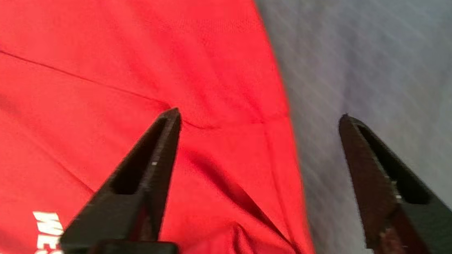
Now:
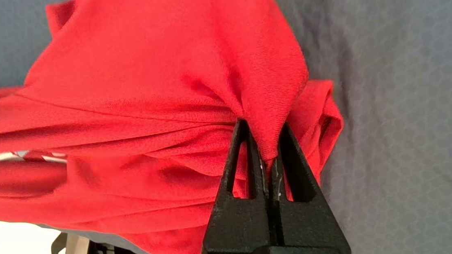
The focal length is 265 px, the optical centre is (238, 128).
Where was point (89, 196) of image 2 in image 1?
out of view
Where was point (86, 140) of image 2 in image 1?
out of view
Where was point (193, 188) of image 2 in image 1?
out of view
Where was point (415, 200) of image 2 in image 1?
out of view
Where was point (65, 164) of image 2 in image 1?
out of view
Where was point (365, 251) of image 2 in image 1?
out of view
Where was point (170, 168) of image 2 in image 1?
out of view
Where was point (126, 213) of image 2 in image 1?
out of view
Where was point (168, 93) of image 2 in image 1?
out of view
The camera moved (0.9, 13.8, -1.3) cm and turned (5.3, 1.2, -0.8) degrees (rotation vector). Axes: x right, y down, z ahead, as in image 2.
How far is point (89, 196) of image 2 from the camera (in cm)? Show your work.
In image 1: out of view, so can't triangulate
Estimated depth ~ 18.8 cm
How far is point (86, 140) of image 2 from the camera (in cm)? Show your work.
In image 1: out of view, so can't triangulate
Estimated depth ~ 17.1 cm
